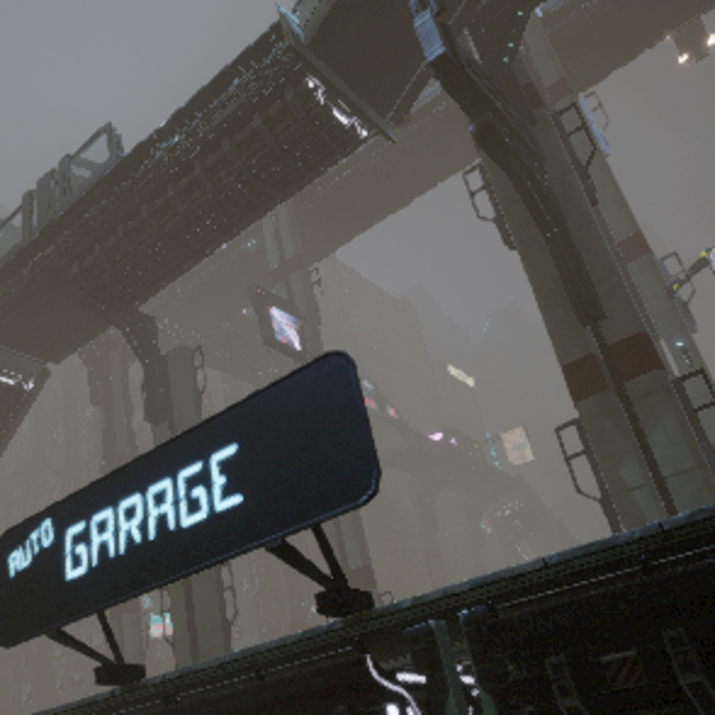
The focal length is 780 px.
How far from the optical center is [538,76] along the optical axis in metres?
38.6

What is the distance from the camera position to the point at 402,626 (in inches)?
444

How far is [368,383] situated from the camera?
230ft

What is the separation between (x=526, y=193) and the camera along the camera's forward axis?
72.3 ft

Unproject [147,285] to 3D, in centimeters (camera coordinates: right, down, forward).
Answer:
(-814, -270, 2890)

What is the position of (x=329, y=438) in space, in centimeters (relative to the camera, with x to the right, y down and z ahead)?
(-40, 100, 941)

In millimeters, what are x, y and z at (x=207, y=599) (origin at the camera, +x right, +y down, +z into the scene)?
(-5294, 8447, 26129)

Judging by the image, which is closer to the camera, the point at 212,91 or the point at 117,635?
the point at 212,91

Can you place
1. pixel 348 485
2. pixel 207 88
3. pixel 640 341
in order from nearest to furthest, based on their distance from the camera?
pixel 348 485 < pixel 640 341 < pixel 207 88

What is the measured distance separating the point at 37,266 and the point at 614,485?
21365 mm

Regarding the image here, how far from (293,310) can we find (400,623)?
31133mm

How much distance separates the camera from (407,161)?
151 ft

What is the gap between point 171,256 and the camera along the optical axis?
27.5 m

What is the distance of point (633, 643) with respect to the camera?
381 inches

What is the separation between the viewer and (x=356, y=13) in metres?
23.9

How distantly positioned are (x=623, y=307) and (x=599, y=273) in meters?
1.22

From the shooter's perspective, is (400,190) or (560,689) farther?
(400,190)

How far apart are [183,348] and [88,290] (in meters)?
4.71

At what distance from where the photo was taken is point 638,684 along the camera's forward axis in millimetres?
9067

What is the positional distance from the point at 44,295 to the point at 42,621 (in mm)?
20757

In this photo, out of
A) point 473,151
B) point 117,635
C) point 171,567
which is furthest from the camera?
point 473,151

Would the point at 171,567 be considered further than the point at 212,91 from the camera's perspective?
No

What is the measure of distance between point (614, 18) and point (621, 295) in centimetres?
2507
